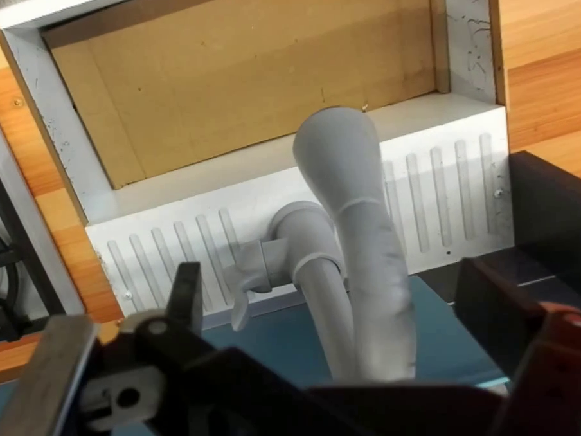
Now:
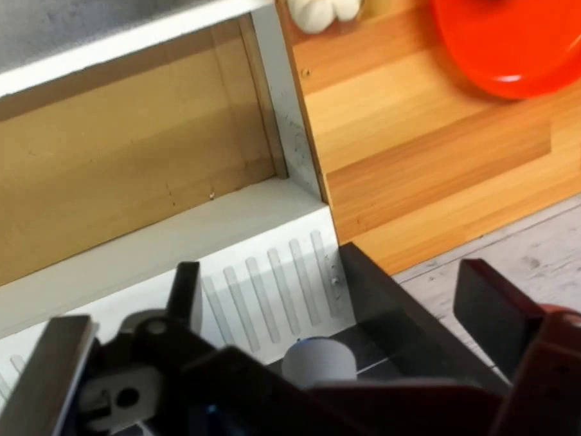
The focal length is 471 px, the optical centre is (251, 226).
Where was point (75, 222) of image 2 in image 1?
[233, 119]
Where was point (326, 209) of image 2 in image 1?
[501, 111]
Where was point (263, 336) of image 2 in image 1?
[412, 243]
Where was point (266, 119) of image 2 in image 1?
[435, 25]
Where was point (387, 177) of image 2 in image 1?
[577, 79]
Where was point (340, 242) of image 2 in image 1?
[511, 149]
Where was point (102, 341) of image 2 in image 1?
[256, 221]
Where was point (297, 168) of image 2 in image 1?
[465, 75]
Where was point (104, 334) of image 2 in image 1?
[258, 214]
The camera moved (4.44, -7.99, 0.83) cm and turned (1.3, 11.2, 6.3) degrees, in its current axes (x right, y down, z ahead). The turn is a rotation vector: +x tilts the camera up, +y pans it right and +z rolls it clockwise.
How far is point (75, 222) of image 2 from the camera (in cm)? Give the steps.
Same point in image 1: (233, 119)
Lens distortion: small
Without the rotation = (233, 119) rotated by (-1.3, -11.2, -6.3) degrees = (128, 135)
Shift in y = 135 - 222 = -87 px
Pixels from centre = 135 - 226 = -91 px
Depth = (focal length × move down - pixels from centre × move ahead) / shift = (471 × (-7.99) - (-91) × 0.83) / (-87) = (-3763.29 - (-75.53)) / (-87) = -3687.76 / (-87) = 42.4 cm
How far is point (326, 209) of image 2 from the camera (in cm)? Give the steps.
Same point in image 1: (501, 111)
Lens distortion: small
Without the rotation = (501, 111) rotated by (-1.3, -11.2, -6.3) degrees = (380, 111)
Shift in y = 111 - 209 = -98 px
Pixels from centre = 111 - 226 = -115 px
Depth = (focal length × move down - pixels from centre × move ahead) / shift = (471 × (-7.99) - (-115) × 0.83) / (-98) = (-3763.29 - (-95.45)) / (-98) = -3667.84 / (-98) = 37.4 cm
